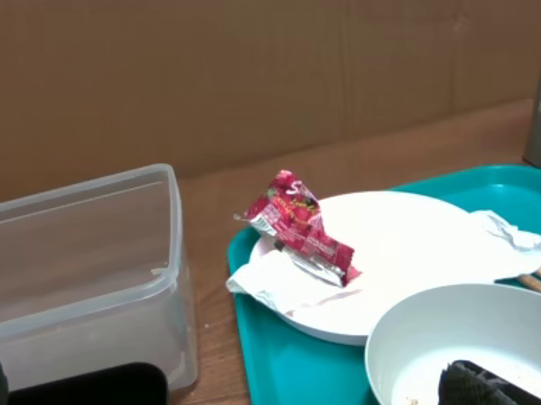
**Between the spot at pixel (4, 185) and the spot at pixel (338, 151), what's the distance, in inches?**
18.5 in

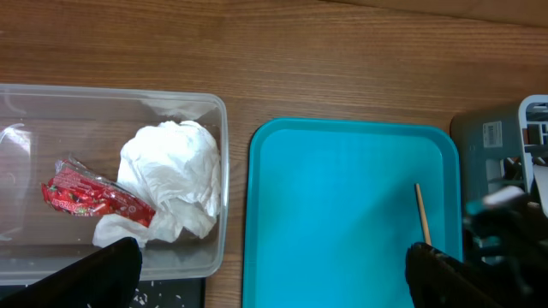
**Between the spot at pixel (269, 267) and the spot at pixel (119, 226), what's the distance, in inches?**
7.6 in

